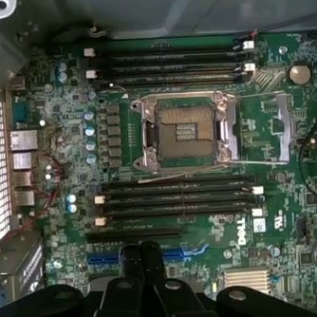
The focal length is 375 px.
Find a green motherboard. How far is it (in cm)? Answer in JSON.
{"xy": [283, 194], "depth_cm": 36.1}
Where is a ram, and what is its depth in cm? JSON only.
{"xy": [175, 70], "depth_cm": 35.7}
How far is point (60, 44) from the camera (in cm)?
35.7
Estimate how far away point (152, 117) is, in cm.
35.8
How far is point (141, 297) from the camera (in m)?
0.102
